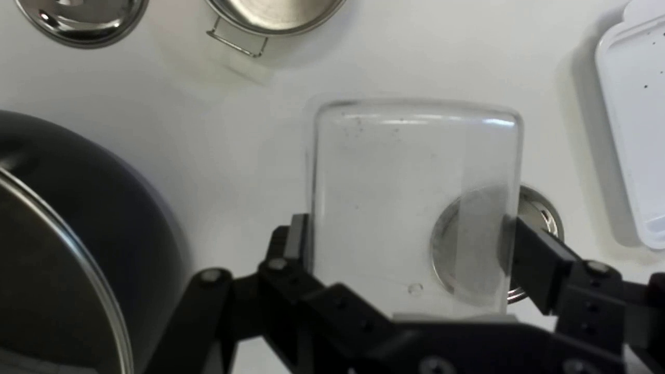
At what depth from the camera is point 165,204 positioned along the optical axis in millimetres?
288

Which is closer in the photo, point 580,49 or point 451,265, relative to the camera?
point 451,265

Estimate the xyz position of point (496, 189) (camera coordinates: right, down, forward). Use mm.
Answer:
(78, 0, 183)

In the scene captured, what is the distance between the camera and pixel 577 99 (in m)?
0.27

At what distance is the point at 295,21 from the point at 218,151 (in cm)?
10.6

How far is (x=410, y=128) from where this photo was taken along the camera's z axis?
0.19 metres

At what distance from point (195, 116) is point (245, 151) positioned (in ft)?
0.14

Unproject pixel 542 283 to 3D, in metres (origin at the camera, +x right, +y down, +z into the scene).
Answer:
(0.072, 0.033, 0.131)

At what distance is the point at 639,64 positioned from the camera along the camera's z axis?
0.865 ft

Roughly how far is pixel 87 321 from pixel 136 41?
0.19 m

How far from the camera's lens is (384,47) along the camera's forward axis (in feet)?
0.86

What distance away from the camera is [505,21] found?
26.0 cm

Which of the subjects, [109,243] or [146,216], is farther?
[146,216]

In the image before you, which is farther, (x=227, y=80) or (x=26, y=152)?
(x=227, y=80)

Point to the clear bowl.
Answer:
(384, 182)

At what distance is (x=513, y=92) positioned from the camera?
271 millimetres

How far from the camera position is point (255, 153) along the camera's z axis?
0.28 meters

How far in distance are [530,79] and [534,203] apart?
0.297ft
